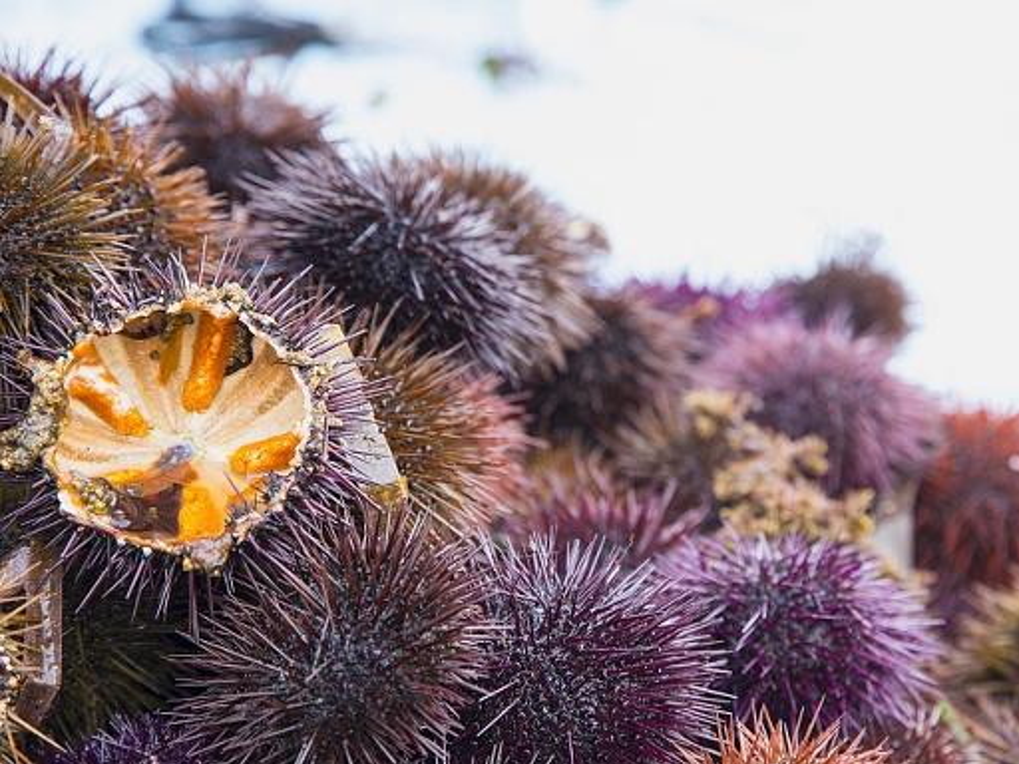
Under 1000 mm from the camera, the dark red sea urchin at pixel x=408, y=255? Yes
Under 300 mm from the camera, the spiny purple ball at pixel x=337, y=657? No
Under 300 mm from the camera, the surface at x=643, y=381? No
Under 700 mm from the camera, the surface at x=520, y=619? Yes
